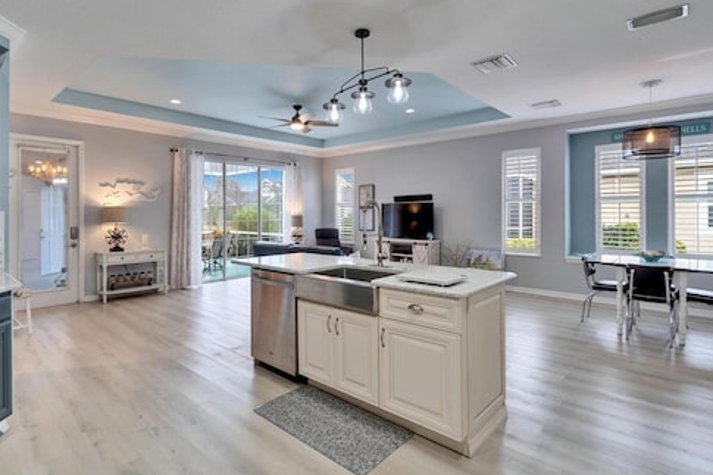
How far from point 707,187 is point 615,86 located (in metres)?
2.22

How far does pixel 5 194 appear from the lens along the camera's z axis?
2.73 m

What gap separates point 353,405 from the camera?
292 cm

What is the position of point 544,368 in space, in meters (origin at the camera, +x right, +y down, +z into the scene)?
(1.67, 1.15, 3.63)

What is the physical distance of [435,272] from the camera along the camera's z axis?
9.38 feet

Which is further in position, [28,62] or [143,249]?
[143,249]

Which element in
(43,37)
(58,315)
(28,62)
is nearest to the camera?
(43,37)

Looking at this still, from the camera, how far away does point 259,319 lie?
354 cm

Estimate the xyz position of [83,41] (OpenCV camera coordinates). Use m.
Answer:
(-2.23, -1.60, 3.01)

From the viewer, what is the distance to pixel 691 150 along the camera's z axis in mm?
5487

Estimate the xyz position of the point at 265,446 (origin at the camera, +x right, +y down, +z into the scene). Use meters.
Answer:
(-0.55, 1.24, 2.43)

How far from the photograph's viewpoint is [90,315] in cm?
517

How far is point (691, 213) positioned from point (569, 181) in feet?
5.13

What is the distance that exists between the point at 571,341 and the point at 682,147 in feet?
11.5

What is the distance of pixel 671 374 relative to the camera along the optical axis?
3.55m

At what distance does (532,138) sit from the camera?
649cm

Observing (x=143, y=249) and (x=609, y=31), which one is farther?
(x=143, y=249)

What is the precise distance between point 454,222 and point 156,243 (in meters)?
5.40

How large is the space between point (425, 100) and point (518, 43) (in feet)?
8.92

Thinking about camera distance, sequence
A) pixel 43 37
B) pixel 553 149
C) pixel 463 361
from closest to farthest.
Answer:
pixel 463 361 < pixel 43 37 < pixel 553 149

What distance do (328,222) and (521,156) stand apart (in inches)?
186

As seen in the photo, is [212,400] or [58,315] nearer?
[212,400]

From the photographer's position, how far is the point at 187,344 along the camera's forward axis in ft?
13.6
